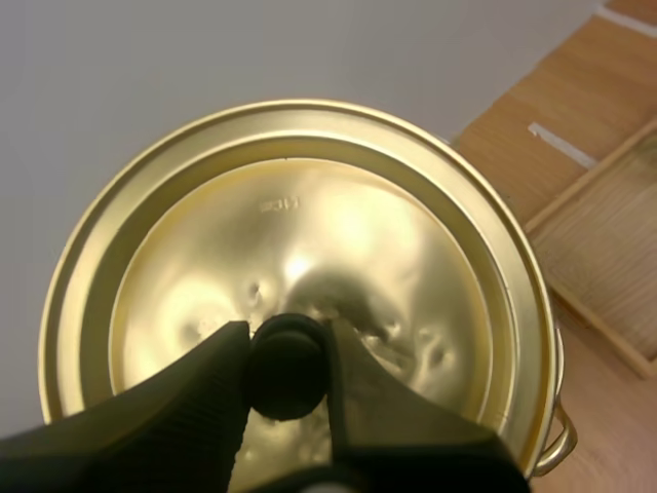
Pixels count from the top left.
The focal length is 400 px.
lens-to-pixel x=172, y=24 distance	9.4in
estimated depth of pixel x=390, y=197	5.6in
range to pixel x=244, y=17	10.2in
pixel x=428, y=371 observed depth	5.6in
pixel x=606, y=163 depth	15.2in
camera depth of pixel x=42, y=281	12.1in
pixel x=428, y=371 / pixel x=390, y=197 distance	2.5in
